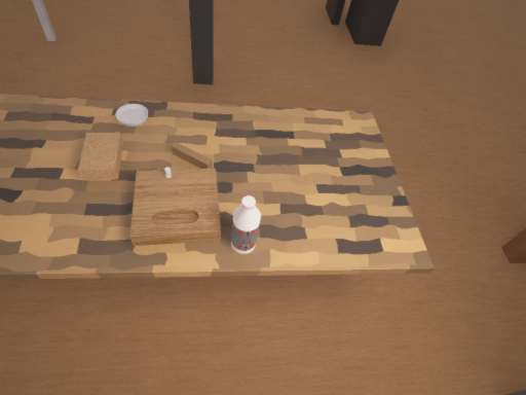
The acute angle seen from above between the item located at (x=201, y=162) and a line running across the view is 29 degrees.
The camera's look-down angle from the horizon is 52 degrees.
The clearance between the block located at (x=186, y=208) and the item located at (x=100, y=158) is 5.7 centimetres.
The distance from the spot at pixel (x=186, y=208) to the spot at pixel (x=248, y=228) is 19.6 centimetres.
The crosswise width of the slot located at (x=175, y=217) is 4.1 centimetres.
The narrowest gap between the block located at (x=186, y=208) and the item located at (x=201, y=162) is 2.6 centimetres.
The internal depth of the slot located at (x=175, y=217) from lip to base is 1.6 centimetres.
